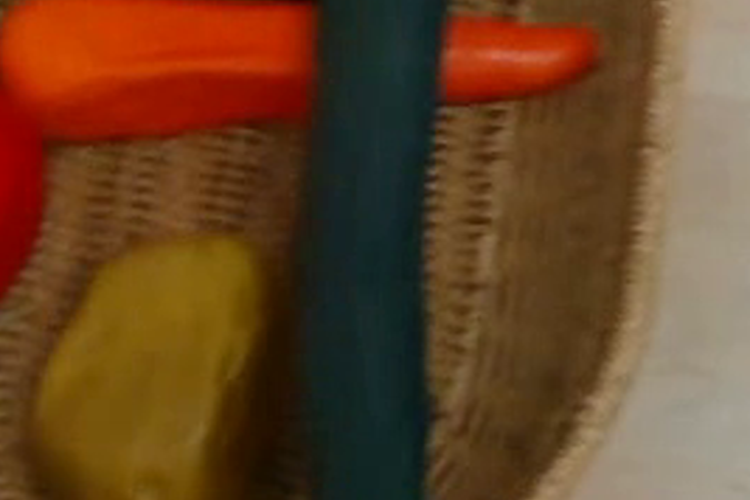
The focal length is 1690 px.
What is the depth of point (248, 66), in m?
0.495
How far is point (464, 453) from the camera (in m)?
0.482
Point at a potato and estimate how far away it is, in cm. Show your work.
Location: (147, 400)
Edge pixels: (38, 387), (267, 410)
Apparent size = √((267 − 38)² + (410 − 387)²) = 230 px
Real size ≈ 5.9 cm
Distance = focal length × real size ÷ apparent size = 1690 × 5.9 ÷ 230 = 43.4 cm
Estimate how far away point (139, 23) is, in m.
0.493
